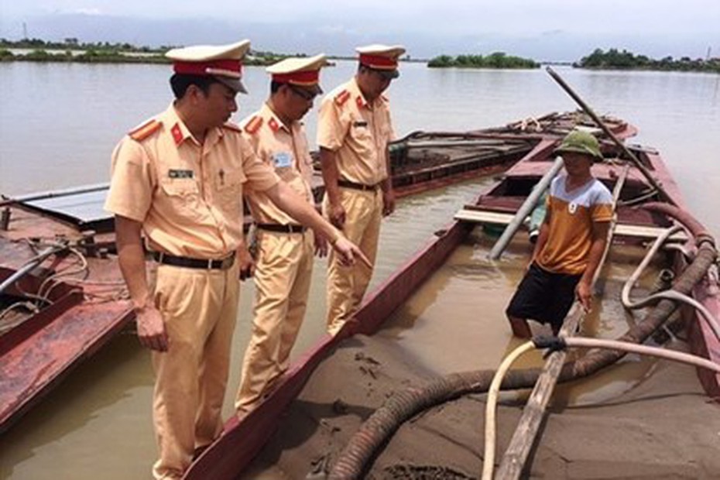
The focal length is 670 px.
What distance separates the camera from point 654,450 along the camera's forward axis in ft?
9.59

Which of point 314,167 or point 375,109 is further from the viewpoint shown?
point 314,167

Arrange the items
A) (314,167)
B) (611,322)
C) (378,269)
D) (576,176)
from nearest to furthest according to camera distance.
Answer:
(576,176), (611,322), (378,269), (314,167)

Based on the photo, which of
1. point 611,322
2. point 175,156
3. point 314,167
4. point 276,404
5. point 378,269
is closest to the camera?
point 175,156

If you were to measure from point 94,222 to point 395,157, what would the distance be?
6299mm

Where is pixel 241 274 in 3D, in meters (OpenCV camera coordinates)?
(-0.56, 0.16, 3.16)

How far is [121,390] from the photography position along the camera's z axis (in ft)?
14.2

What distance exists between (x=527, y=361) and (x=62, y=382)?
2.99 meters

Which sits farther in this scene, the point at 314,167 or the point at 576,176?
the point at 314,167

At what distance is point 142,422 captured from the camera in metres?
4.01

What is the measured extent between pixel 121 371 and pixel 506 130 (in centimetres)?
1208

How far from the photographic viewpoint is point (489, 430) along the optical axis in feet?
8.62

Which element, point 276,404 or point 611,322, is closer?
point 276,404

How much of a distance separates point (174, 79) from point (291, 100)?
999 mm

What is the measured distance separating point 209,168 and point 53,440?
7.06ft

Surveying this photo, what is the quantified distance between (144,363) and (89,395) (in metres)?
0.50

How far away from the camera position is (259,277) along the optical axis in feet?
11.0

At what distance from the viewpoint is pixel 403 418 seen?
9.94 feet

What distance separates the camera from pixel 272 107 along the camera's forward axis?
3.43 meters

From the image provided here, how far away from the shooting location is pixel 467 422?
3.15m

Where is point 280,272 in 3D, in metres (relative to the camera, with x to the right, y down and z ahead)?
(-0.39, 0.16, 3.31)

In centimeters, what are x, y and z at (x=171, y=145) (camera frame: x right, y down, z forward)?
(-68, -34, 244)

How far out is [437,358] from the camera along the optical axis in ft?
15.0
